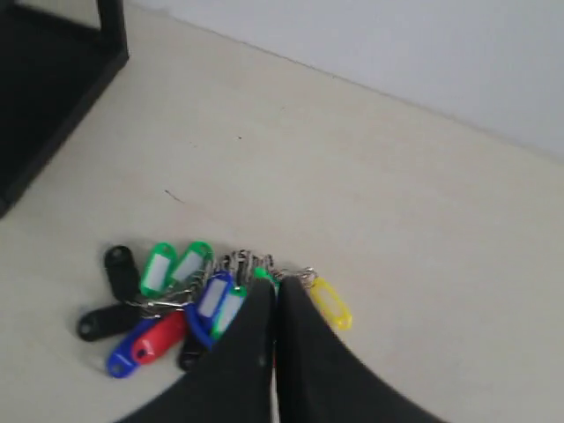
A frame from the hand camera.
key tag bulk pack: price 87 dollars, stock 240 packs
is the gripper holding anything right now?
it doesn't look like it's holding anything, it's just over the pile of key tags.

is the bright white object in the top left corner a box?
the object in the top left corner is actually black, not white.

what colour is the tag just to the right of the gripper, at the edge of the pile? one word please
yellow

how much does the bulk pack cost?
87 dollars

Range to the blue tag at (x=212, y=299)? Tell me briefly.
I'd say 13.3 in.

